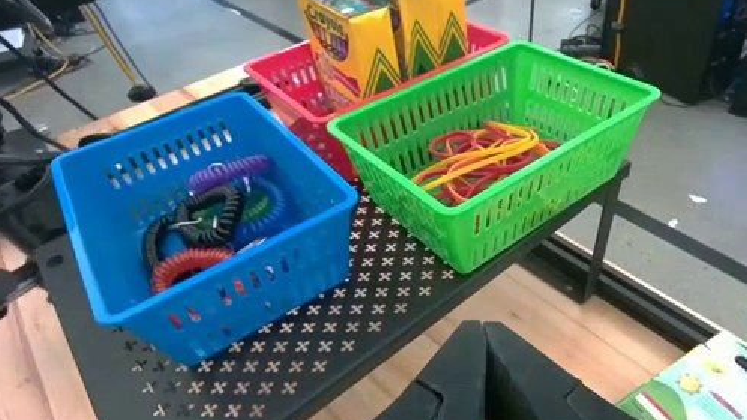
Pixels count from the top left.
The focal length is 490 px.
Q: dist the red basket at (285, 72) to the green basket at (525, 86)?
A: 17.2cm.
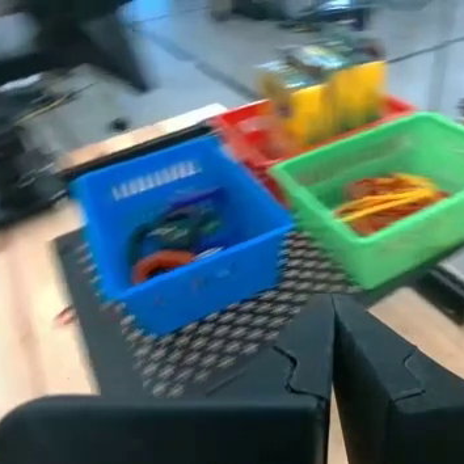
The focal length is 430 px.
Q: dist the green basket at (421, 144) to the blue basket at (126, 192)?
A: 25.2cm.
